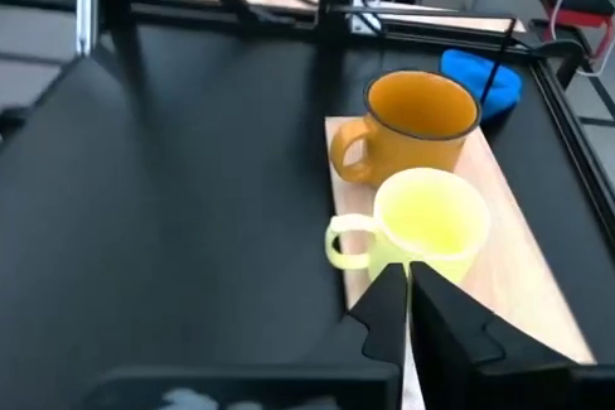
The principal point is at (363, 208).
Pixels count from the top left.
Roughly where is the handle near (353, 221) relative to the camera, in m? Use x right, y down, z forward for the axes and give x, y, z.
-0.009, 0.009, 0.297
